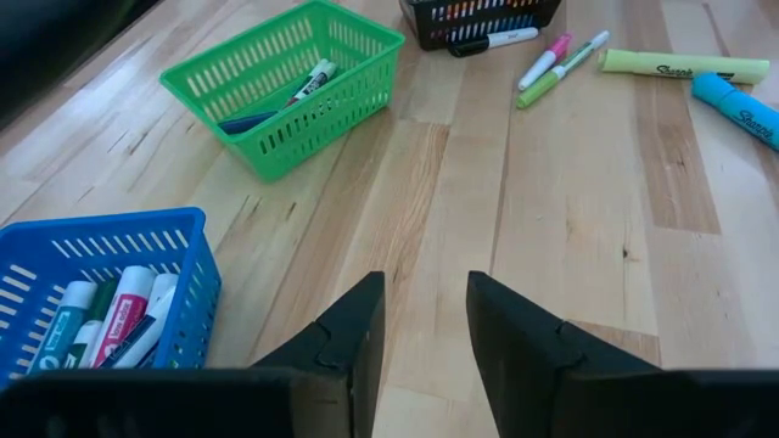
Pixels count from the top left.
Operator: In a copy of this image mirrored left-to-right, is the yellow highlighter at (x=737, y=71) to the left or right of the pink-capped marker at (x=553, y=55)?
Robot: Left.
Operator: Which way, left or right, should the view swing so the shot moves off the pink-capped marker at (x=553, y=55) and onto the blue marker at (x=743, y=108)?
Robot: Right.
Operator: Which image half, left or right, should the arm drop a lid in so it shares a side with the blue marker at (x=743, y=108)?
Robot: Right.
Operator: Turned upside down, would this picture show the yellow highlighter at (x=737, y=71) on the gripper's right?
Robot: No.
